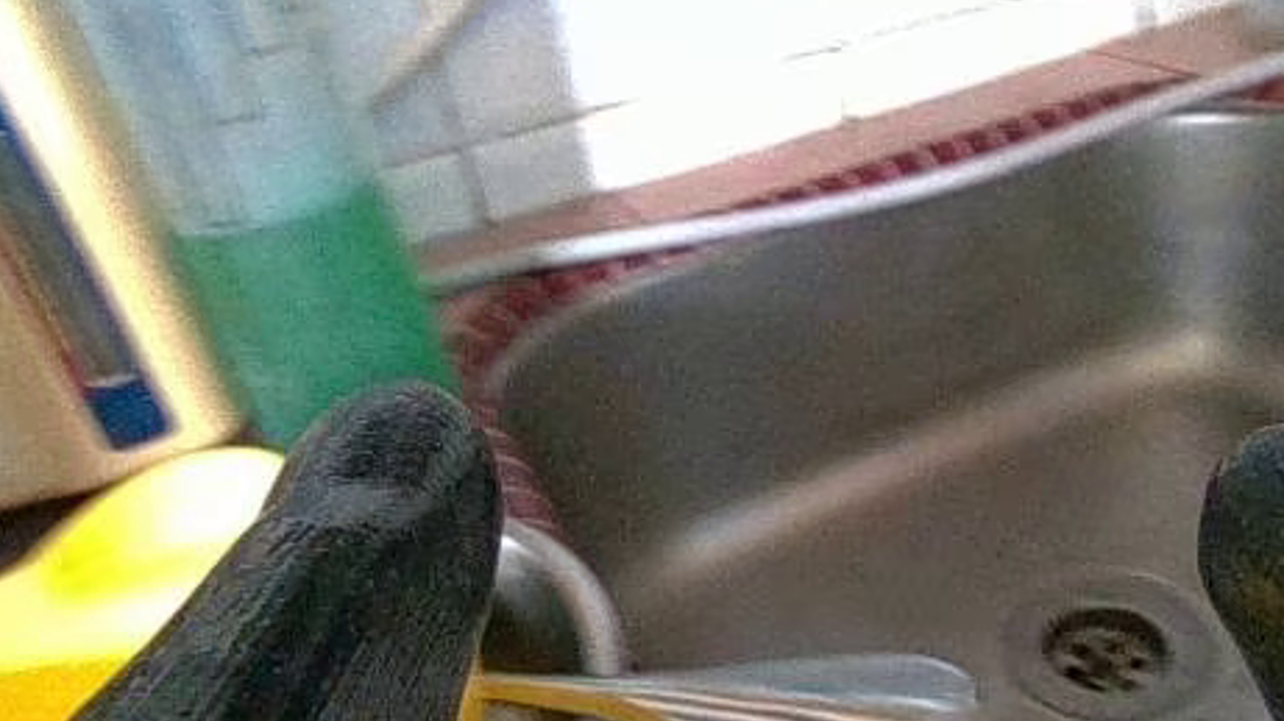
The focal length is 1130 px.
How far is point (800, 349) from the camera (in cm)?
49.9
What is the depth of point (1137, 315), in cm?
56.9
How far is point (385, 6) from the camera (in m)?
0.452
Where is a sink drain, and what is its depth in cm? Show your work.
Position in the image: (1112, 647)
Opposite edges: (1006, 647), (1215, 647)
Span in the image = 1215 - 1006 = 209 px
Real span ≈ 8.2 cm
Depth = focal length * real span / span in the image = 1130 * 8.2 / 209 = 44.3 cm
